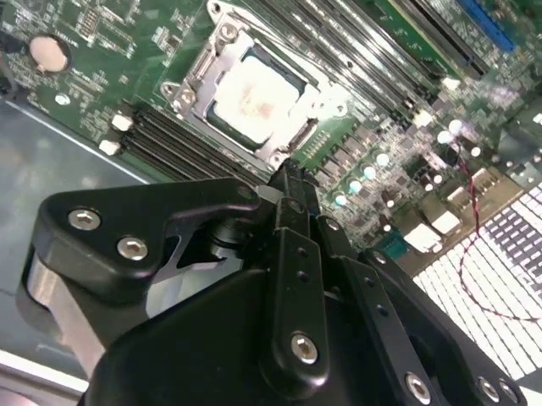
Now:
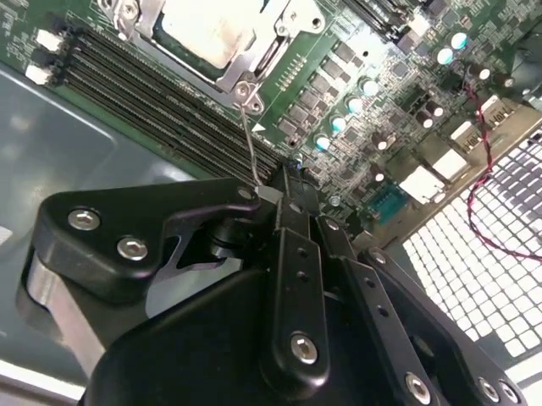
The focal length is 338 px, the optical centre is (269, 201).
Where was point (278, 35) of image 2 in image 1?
[308, 118]
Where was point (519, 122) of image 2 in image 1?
[503, 191]
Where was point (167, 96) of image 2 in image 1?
[210, 160]
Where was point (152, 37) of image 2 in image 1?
[204, 117]
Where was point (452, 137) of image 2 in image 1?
[448, 198]
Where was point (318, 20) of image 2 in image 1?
[341, 107]
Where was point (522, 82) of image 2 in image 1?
[505, 156]
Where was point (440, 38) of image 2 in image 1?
[440, 120]
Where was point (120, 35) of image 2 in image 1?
[178, 115]
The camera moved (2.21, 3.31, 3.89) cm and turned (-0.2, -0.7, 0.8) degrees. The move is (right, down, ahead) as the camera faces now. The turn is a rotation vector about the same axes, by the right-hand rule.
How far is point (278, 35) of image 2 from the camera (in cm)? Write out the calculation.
Match in image 1: (308, 118)
Lens distortion: small
Without the rotation = (308, 118) rotated by (0.2, 0.7, -0.8) degrees = (311, 116)
Disparity in y = 116 - 35 = 81 px
Pixels from centre = 116 - 201 = -85 px
Depth = (focal length * move down - pixels from centre * move ahead) / disparity = (338 * 3.31 - (-85) * 3.89) / 81 = (1118.78 - (-330.65)) / 81 = 1449.43 / 81 = 17.9 cm
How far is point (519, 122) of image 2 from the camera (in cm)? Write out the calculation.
Match in image 1: (503, 191)
Lens distortion: small
Without the rotation = (503, 191) rotated by (0.2, 0.7, -0.8) degrees = (509, 186)
Disparity in y = 186 - 122 = 64 px
Pixels from centre = 186 - 201 = -15 px
Depth = (focal length * move down - pixels from centre * move ahead) / disparity = (338 * 3.31 - (-15) * 3.89) / 64 = (1118.78 - (-58.35)) / 64 = 1177.13 / 64 = 18.4 cm
